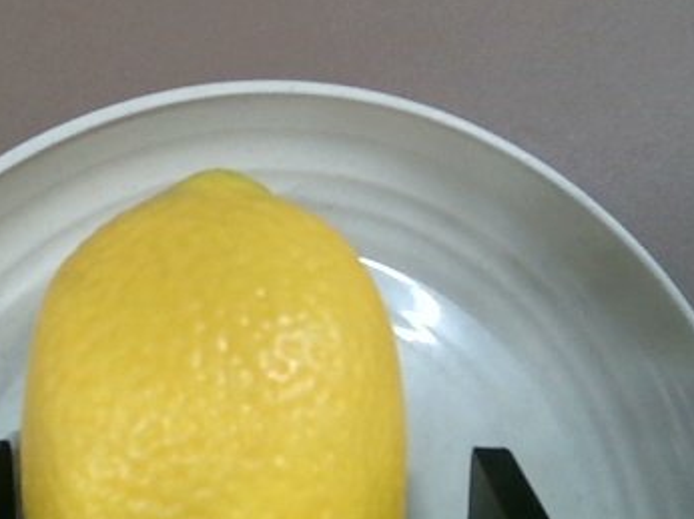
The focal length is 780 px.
measured fingertip distance to the lemon (millimetres) ... 70
